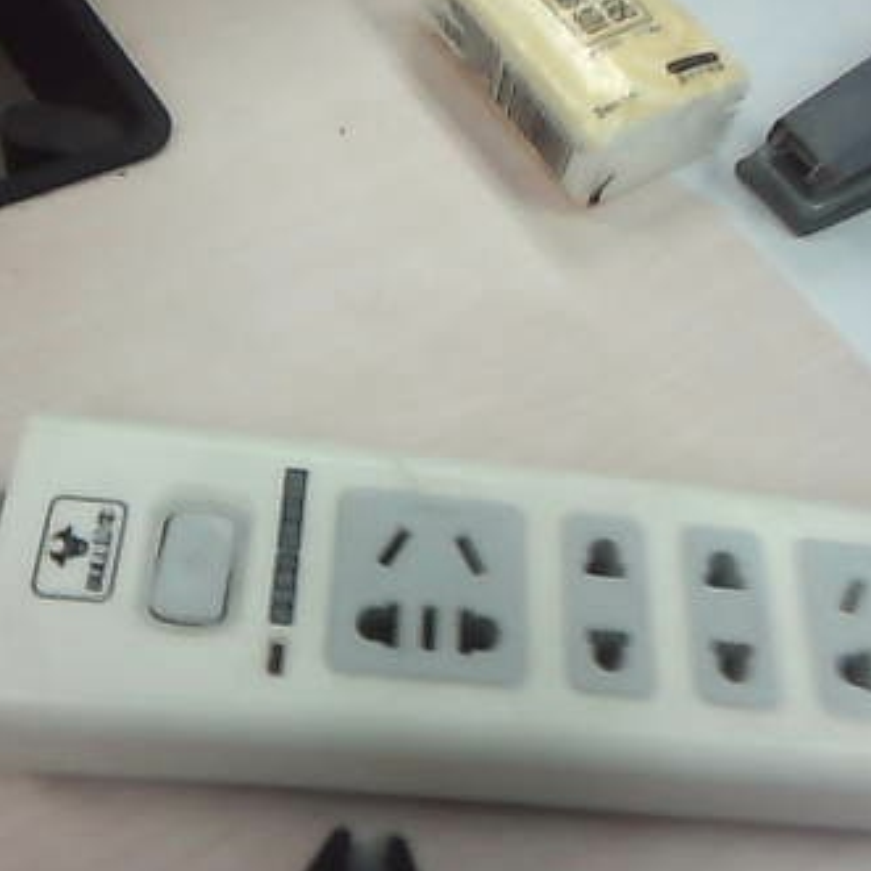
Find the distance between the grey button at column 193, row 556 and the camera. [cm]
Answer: 20.2cm.
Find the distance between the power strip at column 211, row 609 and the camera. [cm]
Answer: 19.8cm.
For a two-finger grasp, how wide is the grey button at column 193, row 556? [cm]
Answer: 1.3cm.
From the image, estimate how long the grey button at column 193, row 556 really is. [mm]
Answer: 19mm.
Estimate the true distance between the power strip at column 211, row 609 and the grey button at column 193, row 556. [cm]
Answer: 1.0cm.
